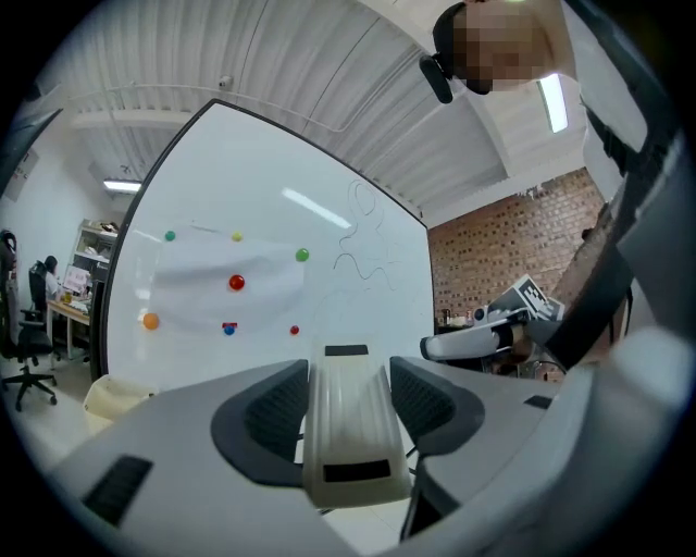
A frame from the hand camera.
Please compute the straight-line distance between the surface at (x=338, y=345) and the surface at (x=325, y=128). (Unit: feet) 7.0 feet
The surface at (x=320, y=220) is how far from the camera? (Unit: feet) 1.5 feet
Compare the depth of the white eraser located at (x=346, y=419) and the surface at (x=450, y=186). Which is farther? The surface at (x=450, y=186)
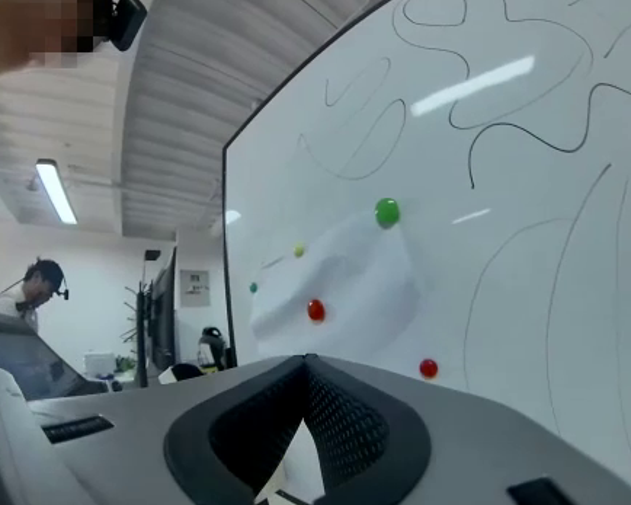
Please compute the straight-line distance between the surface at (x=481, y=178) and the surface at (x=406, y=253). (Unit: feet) 0.4 feet
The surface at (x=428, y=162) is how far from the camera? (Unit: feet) 0.8 feet
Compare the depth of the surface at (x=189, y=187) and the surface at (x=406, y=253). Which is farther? The surface at (x=189, y=187)
